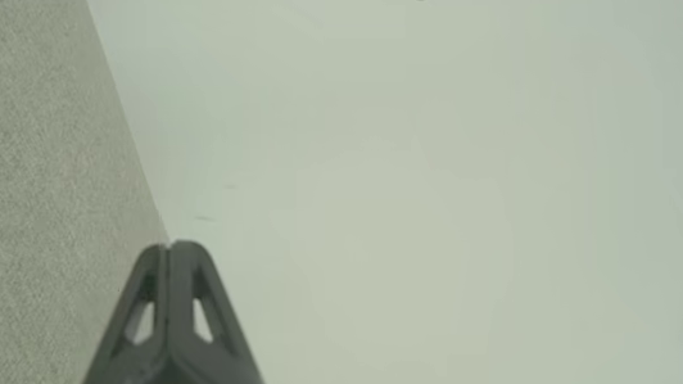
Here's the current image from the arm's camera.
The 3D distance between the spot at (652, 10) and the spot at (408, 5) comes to 20.3 cm.
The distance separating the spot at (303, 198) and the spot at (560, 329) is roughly 33.7 cm.
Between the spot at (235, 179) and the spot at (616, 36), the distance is 35.5 cm.
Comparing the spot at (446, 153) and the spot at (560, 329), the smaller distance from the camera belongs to the spot at (446, 153).
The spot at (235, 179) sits 63.2 cm from the camera.
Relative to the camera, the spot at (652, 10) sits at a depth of 61.3 cm.
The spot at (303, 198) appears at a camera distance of 65.4 cm.
